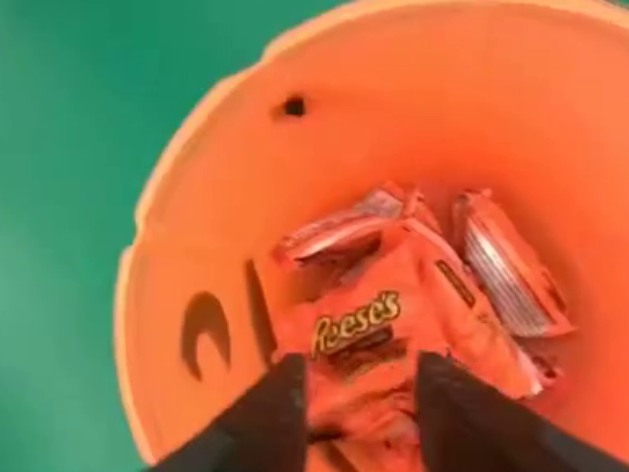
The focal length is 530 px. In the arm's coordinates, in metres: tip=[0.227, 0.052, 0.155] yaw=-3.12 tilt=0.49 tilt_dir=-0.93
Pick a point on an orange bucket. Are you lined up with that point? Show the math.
Orange bucket: pixel (541, 97)
Spot straight below the gripper: (432, 335)
Gap right in the image ≈ 0.041 m
Gap up in the image ≈ 0.078 m
Image right, in the arm's axes = (cos(yaw), sin(yaw)) = (cos(-3.12), sin(-3.12)) = (-1.000, -0.022)
Image up, in the arm's axes = (-sin(yaw), cos(yaw)) = (0.022, -1.000)
Move = gap right * image right + gap up * image up = 0.041 * (-1.000, -0.022) + 0.078 * (0.022, -1.000) = (-0.039, -0.079) m
New position = tip + move = (0.227, 0.052) + (-0.039, -0.079) = (0.188, -0.027) m
Length of the move = sqrt((-0.039)^2 + (-0.079)^2) = 0.088 m
Lined up (within 0.02 m)? 0.088 >= 0.02, so no
